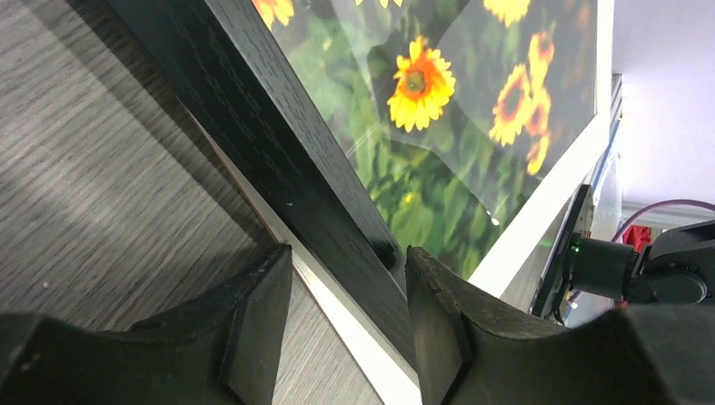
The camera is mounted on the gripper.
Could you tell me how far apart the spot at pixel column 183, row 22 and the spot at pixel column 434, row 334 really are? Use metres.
roughly 0.095 metres
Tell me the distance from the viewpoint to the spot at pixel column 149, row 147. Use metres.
roughly 0.109 metres
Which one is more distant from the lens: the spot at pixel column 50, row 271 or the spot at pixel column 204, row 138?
the spot at pixel column 204, row 138
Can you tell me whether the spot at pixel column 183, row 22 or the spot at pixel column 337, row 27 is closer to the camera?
the spot at pixel column 183, row 22
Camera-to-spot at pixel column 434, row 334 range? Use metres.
roughly 0.095 metres
